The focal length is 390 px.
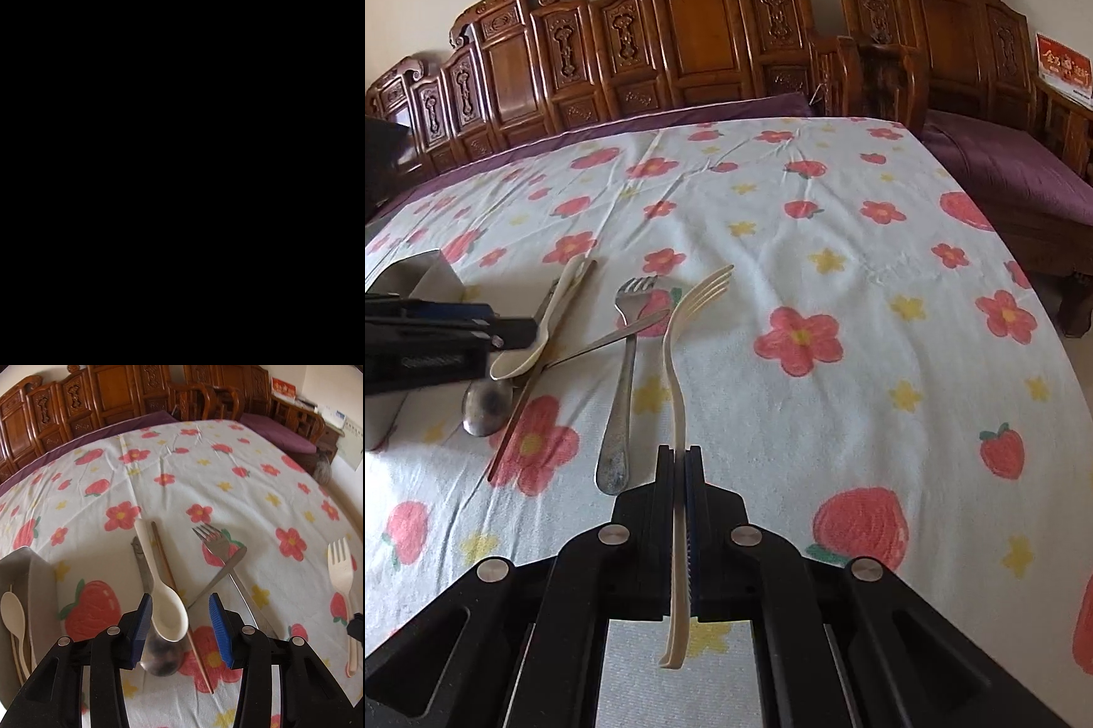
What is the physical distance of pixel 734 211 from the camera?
1.146 feet

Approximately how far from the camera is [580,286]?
0.999ft

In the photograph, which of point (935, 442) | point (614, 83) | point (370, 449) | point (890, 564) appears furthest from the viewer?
point (614, 83)

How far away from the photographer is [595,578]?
0.208 feet

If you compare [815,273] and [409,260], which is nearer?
[815,273]

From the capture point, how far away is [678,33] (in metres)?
0.871

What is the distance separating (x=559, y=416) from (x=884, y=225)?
0.309 m

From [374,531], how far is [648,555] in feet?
0.871

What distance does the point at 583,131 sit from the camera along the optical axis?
1.004 metres

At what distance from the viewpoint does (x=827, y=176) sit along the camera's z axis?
38.3 cm

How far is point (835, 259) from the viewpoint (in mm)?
291

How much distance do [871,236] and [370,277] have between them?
0.736m

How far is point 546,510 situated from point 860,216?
0.344m

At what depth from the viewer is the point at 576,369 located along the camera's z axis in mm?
248

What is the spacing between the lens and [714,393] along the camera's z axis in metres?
0.225

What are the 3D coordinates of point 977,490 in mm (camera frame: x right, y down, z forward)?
(136, 66, 169)

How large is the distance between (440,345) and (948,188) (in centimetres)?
48.3

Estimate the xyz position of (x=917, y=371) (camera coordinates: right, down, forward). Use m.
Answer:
(0.117, 0.004, 0.220)

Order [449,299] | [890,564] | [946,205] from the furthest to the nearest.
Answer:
[946,205] → [449,299] → [890,564]

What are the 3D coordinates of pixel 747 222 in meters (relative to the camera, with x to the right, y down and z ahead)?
(0.020, -0.128, 0.336)

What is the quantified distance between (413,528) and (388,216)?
0.939 metres

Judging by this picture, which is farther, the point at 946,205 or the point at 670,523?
the point at 946,205
